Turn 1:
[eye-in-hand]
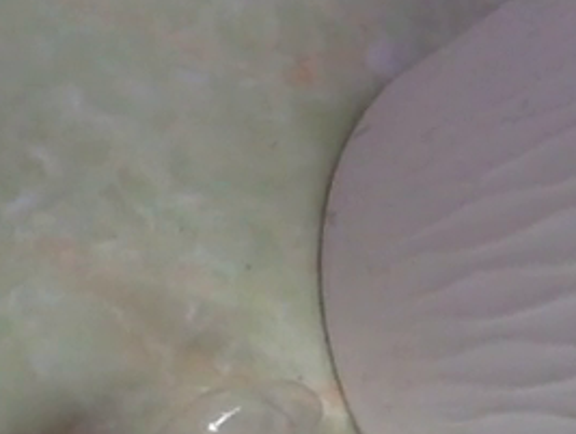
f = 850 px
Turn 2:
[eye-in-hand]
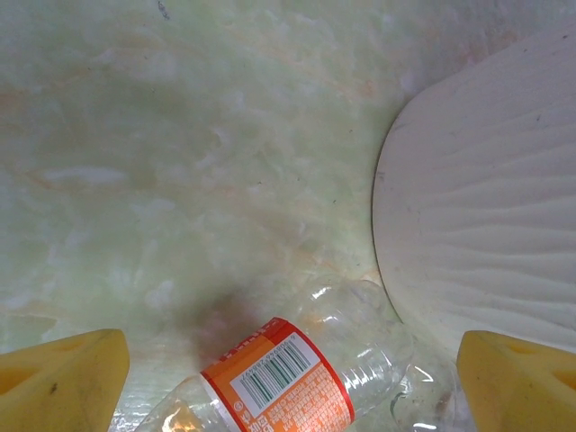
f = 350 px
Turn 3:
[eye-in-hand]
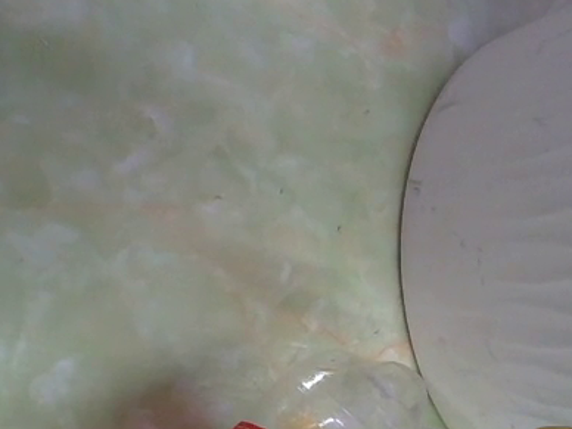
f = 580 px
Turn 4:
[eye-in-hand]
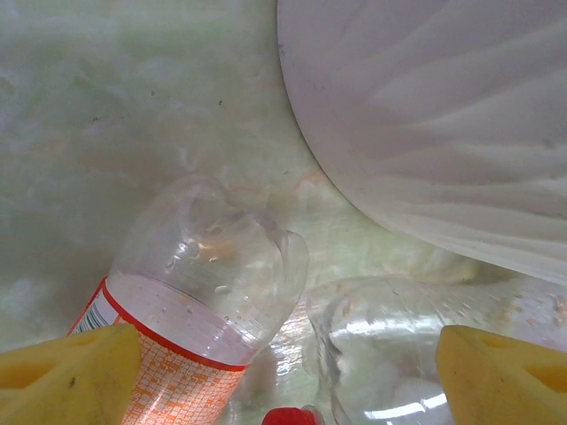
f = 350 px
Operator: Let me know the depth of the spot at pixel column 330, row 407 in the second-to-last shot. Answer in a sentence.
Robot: I'd say 7 inches.
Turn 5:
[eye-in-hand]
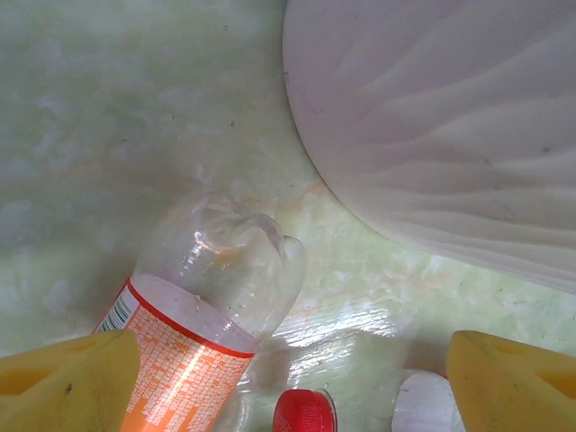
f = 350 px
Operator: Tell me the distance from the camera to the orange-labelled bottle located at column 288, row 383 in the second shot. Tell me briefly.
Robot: About 5 inches from the camera.
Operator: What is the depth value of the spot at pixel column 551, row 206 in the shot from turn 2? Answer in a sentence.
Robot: Its depth is about 5 inches.
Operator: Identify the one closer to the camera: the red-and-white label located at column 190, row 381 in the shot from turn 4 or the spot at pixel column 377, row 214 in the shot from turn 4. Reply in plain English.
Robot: Closer: the red-and-white label located at column 190, row 381 in the shot from turn 4
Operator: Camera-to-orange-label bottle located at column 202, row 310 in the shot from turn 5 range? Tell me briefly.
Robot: 5 inches or so.
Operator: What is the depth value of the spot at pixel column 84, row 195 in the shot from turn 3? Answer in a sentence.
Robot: It's roughly 6 inches from the lens.
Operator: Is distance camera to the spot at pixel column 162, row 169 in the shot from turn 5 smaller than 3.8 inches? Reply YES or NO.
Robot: NO
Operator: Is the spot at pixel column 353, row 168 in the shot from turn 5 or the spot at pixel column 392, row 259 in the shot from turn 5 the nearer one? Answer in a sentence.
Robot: It's the spot at pixel column 353, row 168 in the shot from turn 5.
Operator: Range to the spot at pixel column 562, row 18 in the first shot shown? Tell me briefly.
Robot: Approximately 9 inches.
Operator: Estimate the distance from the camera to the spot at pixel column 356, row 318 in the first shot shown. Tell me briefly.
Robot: Somewhere near 12 inches.
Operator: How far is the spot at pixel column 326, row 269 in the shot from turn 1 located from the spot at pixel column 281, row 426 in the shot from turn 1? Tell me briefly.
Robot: About 3 inches apart.
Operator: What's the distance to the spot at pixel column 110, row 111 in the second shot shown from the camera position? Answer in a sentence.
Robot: It's roughly 6 inches from the lens.
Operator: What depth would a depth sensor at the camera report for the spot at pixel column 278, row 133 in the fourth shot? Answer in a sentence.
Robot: The depth is 6 inches.
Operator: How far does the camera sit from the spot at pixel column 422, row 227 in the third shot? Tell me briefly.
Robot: Roughly 9 inches.
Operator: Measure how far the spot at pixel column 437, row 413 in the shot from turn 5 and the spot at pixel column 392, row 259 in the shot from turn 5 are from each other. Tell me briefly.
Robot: Somewhere around 4 inches.
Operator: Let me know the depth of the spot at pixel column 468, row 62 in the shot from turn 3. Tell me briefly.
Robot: 10 inches from the camera.
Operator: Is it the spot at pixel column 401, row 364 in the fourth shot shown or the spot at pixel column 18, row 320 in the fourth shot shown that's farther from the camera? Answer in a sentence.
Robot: It would be the spot at pixel column 401, row 364 in the fourth shot shown.
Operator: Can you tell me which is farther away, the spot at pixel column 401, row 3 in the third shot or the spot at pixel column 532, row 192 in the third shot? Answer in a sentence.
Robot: The spot at pixel column 401, row 3 in the third shot is the farther one.
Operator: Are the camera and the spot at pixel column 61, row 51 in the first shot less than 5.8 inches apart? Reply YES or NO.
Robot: NO
